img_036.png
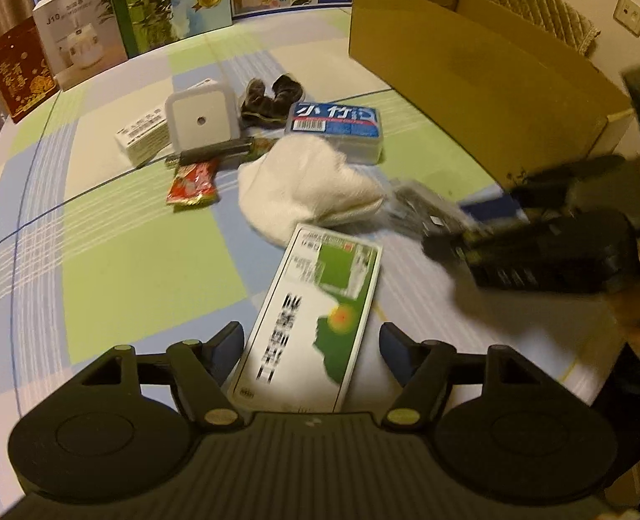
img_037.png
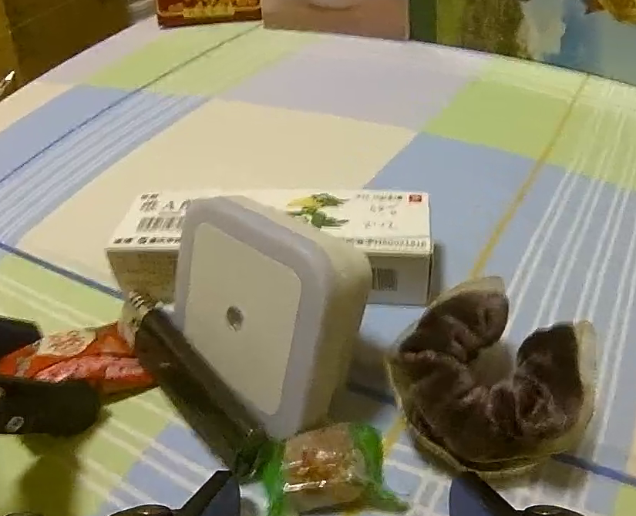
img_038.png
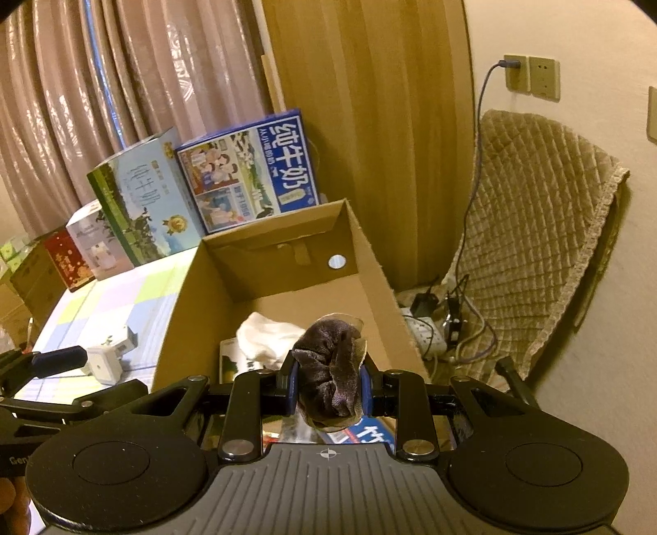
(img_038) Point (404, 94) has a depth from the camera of 0.64 metres.
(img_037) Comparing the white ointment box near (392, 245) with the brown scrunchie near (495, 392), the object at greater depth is the white ointment box.
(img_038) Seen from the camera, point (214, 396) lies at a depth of 0.09 metres.
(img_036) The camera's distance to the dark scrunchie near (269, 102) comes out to 0.27 metres.
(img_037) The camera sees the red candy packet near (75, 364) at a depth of 0.19 metres.
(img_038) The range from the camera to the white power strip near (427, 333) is 0.72 metres.
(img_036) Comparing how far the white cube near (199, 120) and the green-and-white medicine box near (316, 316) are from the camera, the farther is the white cube.
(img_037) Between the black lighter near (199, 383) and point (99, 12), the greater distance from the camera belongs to point (99, 12).
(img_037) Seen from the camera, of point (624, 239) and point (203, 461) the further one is point (624, 239).
